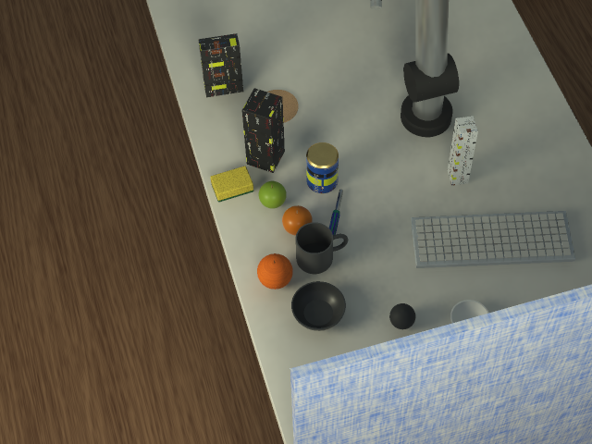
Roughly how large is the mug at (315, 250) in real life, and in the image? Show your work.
True size: about 11.0 cm
Edge pixels: (306, 271), (327, 226)
Apparent size = sqrt((327 - 306)^2 + (271 - 226)^2) = 50 px
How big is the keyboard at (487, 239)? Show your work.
True size: about 35.5 cm
Edge pixels: (413, 242), (570, 236)
Apparent size = sqrt((570 - 413)^2 + (242 - 236)^2) = 157 px
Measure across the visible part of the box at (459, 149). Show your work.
True size: about 5.3 cm
Edge pixels: (450, 148), (473, 152)
Apparent size = sqrt((473 - 450)^2 + (152 - 148)^2) = 23 px
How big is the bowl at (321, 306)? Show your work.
True size: about 11.7 cm
Edge pixels: (291, 306), (345, 306)
Apparent size = 345 - 291 = 54 px
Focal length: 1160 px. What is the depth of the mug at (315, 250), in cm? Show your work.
Depth = focal length * true size / apparent size = 1160 * 11.0 / 50 = 255.2 cm
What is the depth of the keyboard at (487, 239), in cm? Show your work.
Depth = focal length * true size / apparent size = 1160 * 35.5 / 157 = 262.3 cm
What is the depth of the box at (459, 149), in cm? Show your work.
Depth = focal length * true size / apparent size = 1160 * 5.3 / 23 = 267.3 cm
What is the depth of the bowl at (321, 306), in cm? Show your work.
Depth = focal length * true size / apparent size = 1160 * 11.7 / 54 = 251.3 cm
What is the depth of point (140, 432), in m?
3.227
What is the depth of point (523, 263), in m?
2.606
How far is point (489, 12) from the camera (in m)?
3.021
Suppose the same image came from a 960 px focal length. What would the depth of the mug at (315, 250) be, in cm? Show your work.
Depth = focal length * true size / apparent size = 960 * 11.0 / 50 = 211.2 cm
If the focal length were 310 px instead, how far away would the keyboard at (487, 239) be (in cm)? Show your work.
Depth = focal length * true size / apparent size = 310 * 35.5 / 157 = 70.1 cm
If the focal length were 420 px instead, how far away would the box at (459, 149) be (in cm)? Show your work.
Depth = focal length * true size / apparent size = 420 * 5.3 / 23 = 96.8 cm
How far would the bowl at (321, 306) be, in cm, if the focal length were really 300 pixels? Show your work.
Depth = focal length * true size / apparent size = 300 * 11.7 / 54 = 65.0 cm
